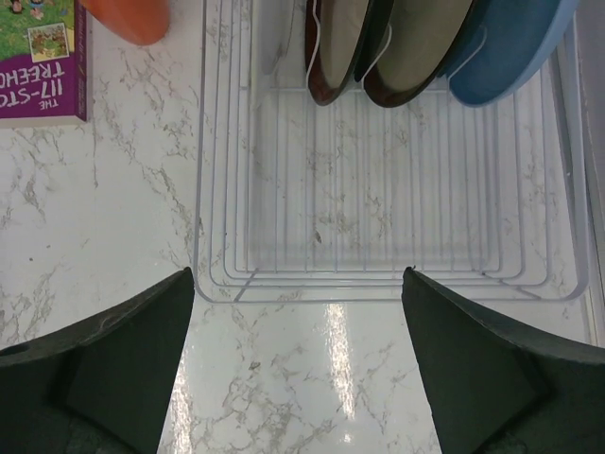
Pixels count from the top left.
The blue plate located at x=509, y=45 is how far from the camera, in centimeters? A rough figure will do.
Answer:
30cm.
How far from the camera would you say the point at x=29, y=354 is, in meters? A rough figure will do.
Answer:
0.07m.
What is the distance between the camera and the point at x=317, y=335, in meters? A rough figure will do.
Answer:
0.39m.
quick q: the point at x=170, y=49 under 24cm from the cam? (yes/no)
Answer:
No.
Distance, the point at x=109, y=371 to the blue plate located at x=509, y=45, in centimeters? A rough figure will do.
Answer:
35cm.
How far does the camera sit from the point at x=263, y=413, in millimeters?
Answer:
383mm.
